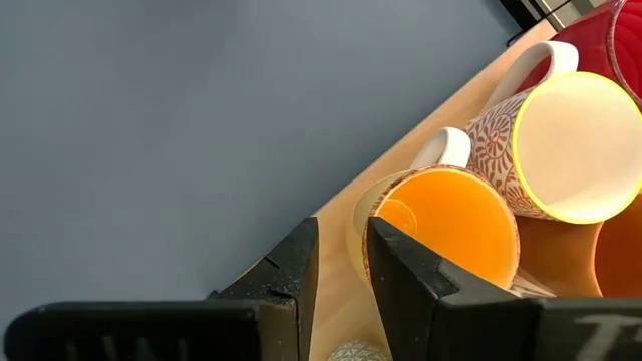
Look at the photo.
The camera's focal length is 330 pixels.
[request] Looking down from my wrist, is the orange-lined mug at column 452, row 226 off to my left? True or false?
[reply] false
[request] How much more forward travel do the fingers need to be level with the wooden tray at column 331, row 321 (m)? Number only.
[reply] 0.119
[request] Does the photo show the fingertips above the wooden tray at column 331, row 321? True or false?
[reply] true
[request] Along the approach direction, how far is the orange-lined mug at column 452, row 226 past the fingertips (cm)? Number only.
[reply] 7.2
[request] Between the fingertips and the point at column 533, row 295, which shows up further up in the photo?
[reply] the fingertips
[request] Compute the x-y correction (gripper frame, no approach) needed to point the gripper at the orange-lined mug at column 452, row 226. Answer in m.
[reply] right by 0.066, down by 0.036
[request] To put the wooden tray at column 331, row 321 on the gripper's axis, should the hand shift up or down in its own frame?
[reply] down
